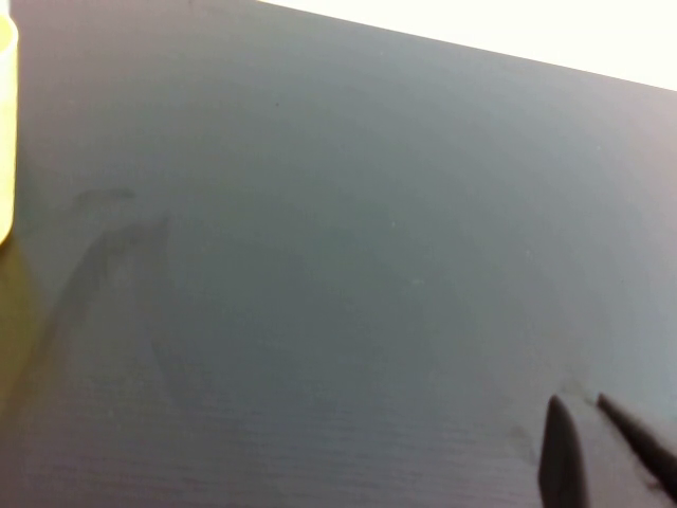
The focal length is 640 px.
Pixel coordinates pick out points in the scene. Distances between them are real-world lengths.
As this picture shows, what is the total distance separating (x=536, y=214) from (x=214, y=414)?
0.772 feet

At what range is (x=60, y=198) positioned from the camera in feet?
0.957

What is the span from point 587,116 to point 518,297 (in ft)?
0.806

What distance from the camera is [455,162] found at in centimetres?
40.0

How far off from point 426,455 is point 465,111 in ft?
0.946

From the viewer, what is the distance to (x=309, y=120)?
0.397 m

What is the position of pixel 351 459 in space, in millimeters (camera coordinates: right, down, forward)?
(8, 71, 230)

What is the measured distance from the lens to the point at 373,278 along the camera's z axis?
30.2 cm

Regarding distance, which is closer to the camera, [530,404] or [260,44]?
[530,404]

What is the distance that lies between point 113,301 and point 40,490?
0.080m

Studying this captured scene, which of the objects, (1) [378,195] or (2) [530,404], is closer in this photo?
(2) [530,404]

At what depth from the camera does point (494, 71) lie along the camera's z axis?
0.524m

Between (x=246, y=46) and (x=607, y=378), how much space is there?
31.8cm

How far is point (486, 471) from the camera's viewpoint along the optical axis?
240 mm

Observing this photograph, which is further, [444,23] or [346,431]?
[444,23]

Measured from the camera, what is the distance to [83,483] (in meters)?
0.202

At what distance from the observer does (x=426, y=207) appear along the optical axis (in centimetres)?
35.6

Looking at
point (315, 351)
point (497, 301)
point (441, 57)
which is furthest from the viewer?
point (441, 57)

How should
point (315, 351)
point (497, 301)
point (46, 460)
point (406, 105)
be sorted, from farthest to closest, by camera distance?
point (406, 105), point (497, 301), point (315, 351), point (46, 460)

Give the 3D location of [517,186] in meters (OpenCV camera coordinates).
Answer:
(0.116, -0.046, 0.396)

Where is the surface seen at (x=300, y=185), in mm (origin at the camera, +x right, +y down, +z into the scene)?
(-16, -41, 343)

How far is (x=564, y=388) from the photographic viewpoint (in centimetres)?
28.0

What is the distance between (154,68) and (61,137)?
0.317 ft
